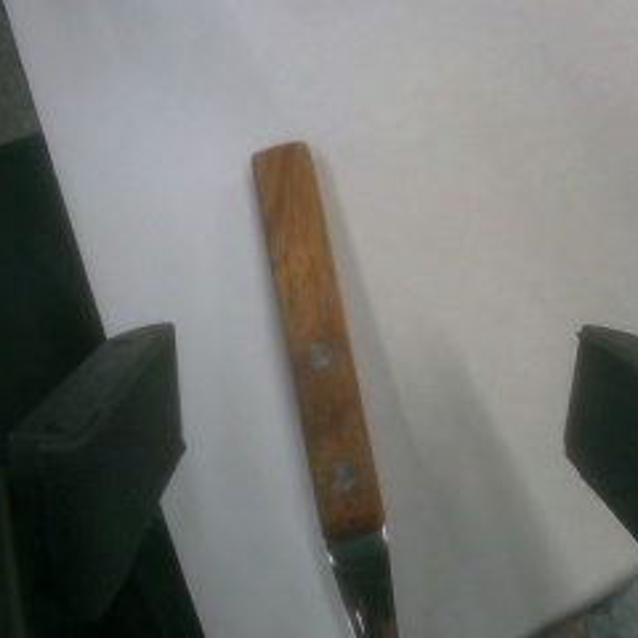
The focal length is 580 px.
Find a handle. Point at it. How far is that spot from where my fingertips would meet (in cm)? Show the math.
Where the fingertips would meet: pixel (366, 363), depth ≈ 11.2 cm
Handle: pixel (338, 450), depth ≈ 12.0 cm
Ahead = object depth - fingertip depth = 12.0 - 11.2 = 0.8 cm
Right of the fingertips ≈ -0.5 cm
Down from the fingertips ≈ 1.9 cm
Straight-line distance = √(ahead² + right² + down²) = √(0.8² + (-0.5)² + 1.9²) = 2.1 cm
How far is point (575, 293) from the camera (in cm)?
14.3
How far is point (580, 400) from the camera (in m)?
0.10
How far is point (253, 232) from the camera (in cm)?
15.7
